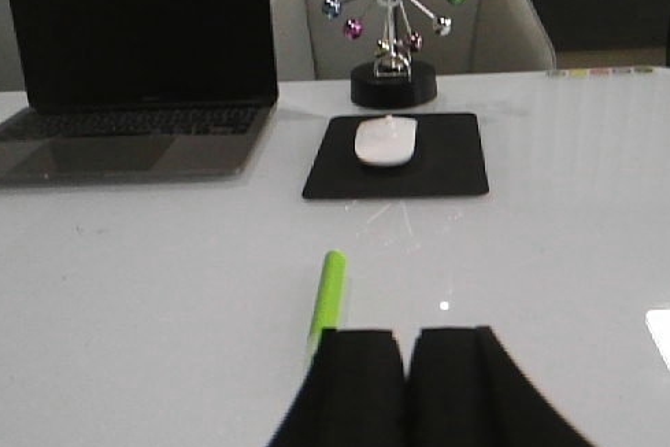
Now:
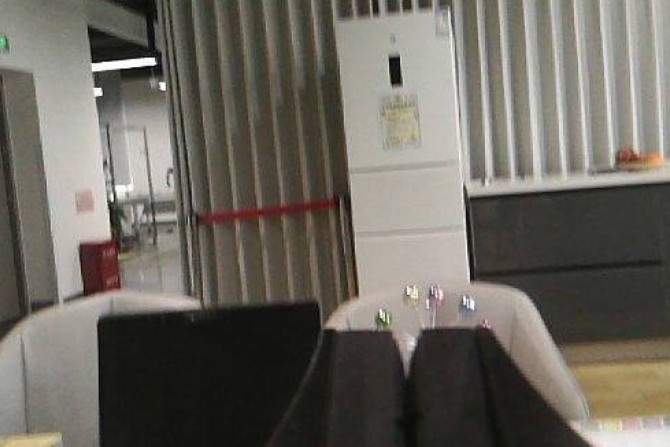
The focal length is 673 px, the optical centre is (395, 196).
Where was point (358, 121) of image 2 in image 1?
out of view
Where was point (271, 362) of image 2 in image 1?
out of view
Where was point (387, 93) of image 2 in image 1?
out of view
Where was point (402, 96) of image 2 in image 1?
out of view
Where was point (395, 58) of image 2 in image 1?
out of view
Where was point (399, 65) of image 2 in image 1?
out of view
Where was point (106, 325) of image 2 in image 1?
out of view
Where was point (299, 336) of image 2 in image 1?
out of view
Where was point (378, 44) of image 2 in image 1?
out of view
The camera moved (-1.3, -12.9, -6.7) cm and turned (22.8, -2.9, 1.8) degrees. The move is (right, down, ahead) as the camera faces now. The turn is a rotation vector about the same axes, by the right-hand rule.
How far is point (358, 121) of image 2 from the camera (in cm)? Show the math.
Same point in image 1: out of view, so can't triangulate
Estimated depth ≈ 333.8 cm
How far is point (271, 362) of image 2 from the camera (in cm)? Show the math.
Same point in image 1: out of view, so can't triangulate
Estimated depth ≈ 87.2 cm
